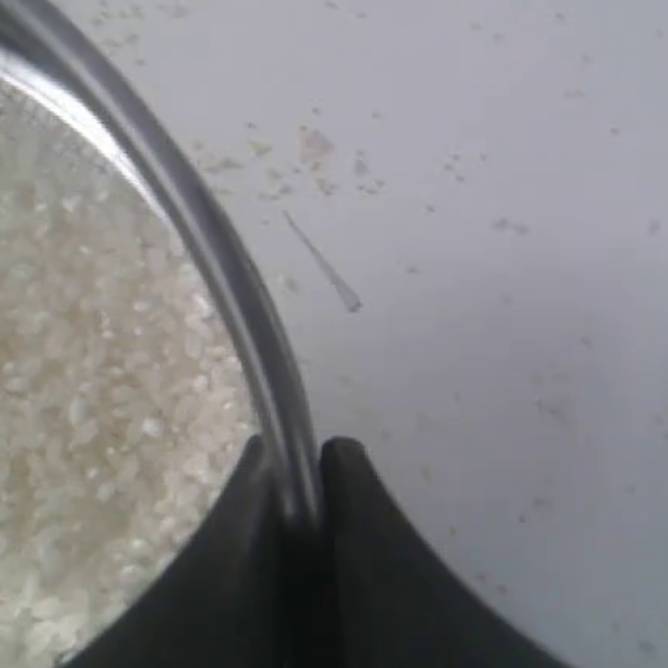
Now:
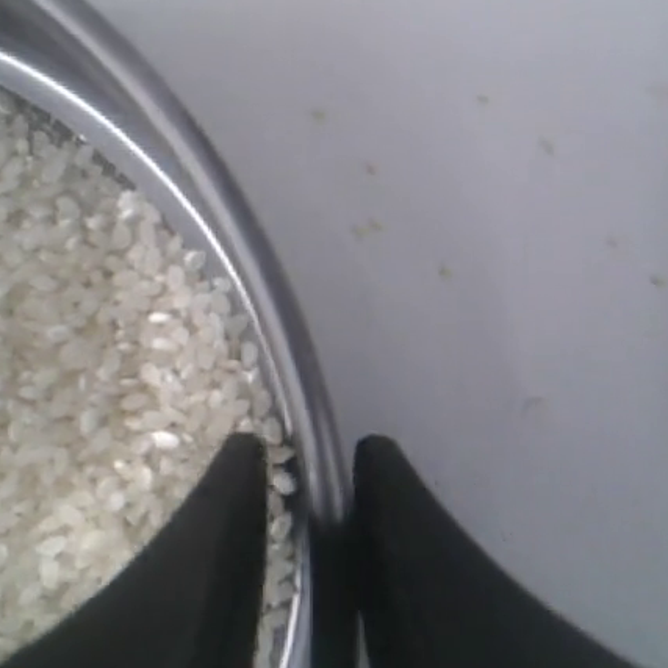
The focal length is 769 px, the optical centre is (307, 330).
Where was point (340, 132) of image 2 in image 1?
[553, 26]
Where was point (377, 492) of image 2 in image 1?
on the gripper
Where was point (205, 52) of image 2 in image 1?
out of view
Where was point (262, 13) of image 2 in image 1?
out of view
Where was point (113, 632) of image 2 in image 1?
on the gripper
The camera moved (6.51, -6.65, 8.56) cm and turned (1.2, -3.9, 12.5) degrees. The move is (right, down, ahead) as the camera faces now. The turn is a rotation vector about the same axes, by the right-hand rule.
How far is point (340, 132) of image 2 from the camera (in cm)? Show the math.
Same point in image 1: (553, 26)
Lens distortion: small
Without the rotation = (553, 26) rotated by (-1.2, 3.9, -12.5) degrees = (538, -14)
Parallax in x = 538 - 340 = 198 px
Pixels from centre = 538 - 307 = 231 px
Depth = (focal length × move right - pixels from centre × move ahead) / parallax = (769 × 6.51 - 231 × 8.56) / 198 = (5006.19 - 1977.36) / 198 = 3028.83 / 198 = 15.3 cm
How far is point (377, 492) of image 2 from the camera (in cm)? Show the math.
Same point in image 1: it moves with the camera, so can't triangulate
Depth ≈ 10.9 cm
